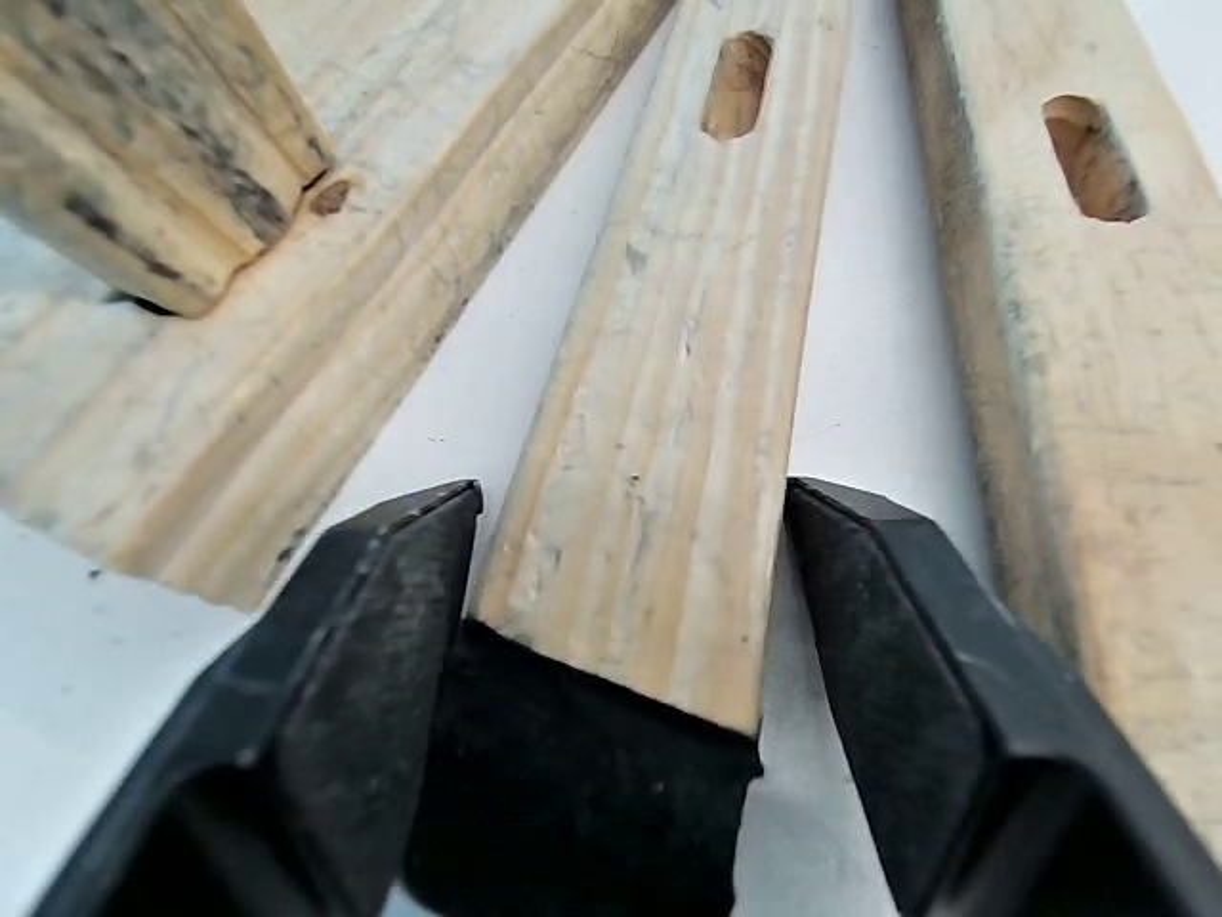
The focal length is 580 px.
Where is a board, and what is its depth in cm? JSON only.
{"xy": [634, 545], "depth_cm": 8.4}
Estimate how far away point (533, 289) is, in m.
0.130
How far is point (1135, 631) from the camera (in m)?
0.070
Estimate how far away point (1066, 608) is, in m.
0.075
